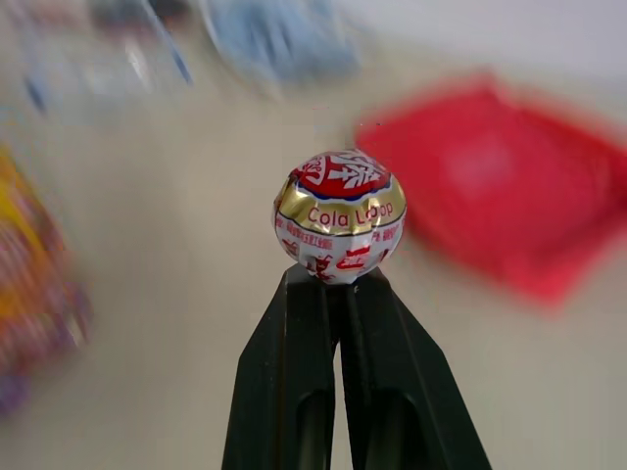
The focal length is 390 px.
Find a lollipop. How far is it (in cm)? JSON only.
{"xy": [340, 216], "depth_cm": 7.0}
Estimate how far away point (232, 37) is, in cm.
48.7
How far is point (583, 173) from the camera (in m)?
0.356
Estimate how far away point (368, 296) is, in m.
0.074
